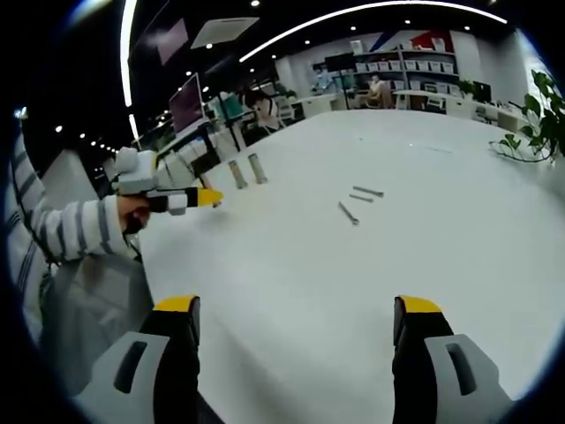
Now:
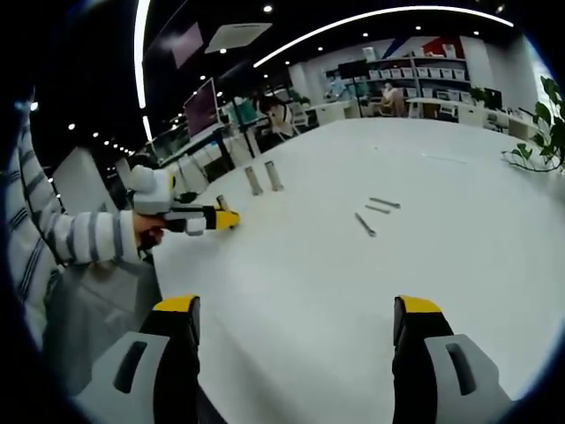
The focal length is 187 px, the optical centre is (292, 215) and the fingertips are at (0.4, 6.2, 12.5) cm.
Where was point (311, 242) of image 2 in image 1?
[295, 232]
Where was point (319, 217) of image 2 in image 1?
[303, 208]
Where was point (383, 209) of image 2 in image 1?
[366, 198]
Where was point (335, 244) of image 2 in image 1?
[318, 233]
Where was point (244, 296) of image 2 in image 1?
[233, 288]
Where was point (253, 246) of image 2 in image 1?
[240, 238]
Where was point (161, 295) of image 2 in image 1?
[151, 292]
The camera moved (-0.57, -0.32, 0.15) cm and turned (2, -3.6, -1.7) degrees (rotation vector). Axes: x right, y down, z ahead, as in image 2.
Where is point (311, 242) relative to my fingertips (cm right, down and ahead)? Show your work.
In image 1: (295, 232)
Lens distortion: small
With the camera's turn undone = (295, 232) rotated by (-2, 3.6, 1.7) degrees = (306, 239)
Disparity in x = 306 - 311 = -5 px, too small to triangulate
Depth ≈ 24.2 cm
Right of the camera = (x - centre x) * depth / focal length = (311 - 292) * 24.2 / 187 = 2.5 cm
Down from the camera = (y - centre y) * depth / focal length = (242 - 215) * 24.2 / 187 = 3.5 cm
From the fingertips = (right, down, depth) - fingertips = (2.5, 3.5, 24.2) - (0.4, 6.2, 12.5) = (2.1, -2.7, 11.7) cm
If I closed now, would that point be between the fingertips? no
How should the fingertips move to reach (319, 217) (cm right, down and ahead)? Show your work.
In image 1: (303, 208)
Lens distortion: small
With the camera's turn undone = (303, 208) rotated by (-2, 3.6, 1.7) degrees = (315, 215)
Disparity in x = 315 - 319 = -4 px, too small to triangulate
Depth ≈ 28.2 cm
Right of the camera = (x - centre x) * depth / focal length = (319 - 292) * 28.2 / 187 = 4.1 cm
Down from the camera = (y - centre y) * depth / focal length = (217 - 215) * 28.2 / 187 = 0.3 cm
From the fingertips = (right, down, depth) - fingertips = (4.1, 0.3, 28.2) - (0.4, 6.2, 12.5) = (3.7, -5.9, 15.7) cm
If I closed now, would that point be between the fingertips? no
